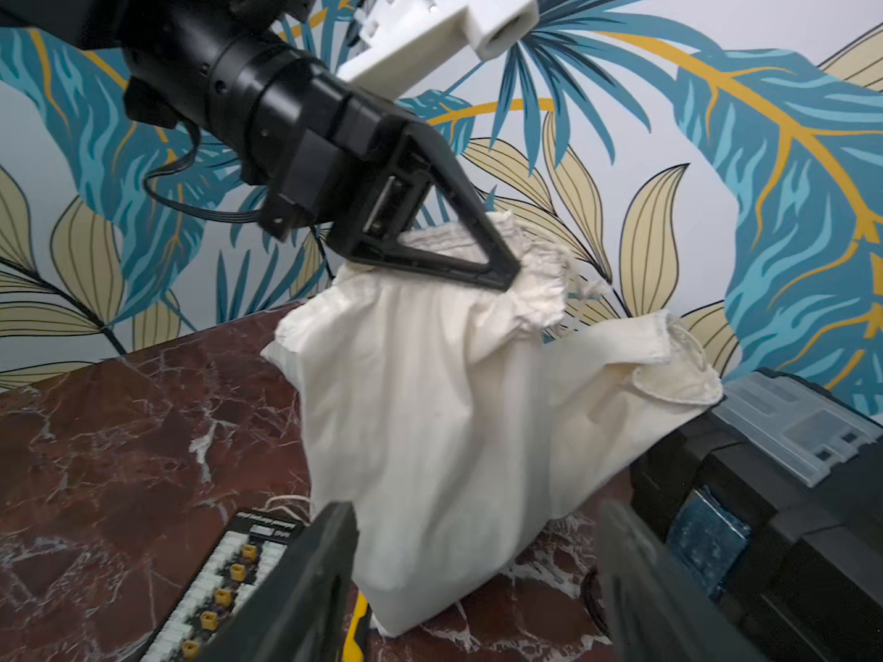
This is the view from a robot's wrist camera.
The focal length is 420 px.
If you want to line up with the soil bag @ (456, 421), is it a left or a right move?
Pretty sure it's left.

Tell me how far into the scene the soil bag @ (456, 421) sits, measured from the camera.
20.9 cm from the camera.

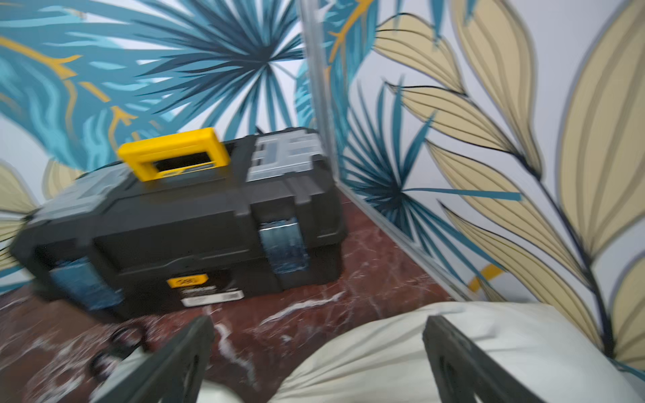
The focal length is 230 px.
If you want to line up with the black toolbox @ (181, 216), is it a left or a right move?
Pretty sure it's left.

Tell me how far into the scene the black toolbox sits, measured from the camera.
26.5 cm from the camera.

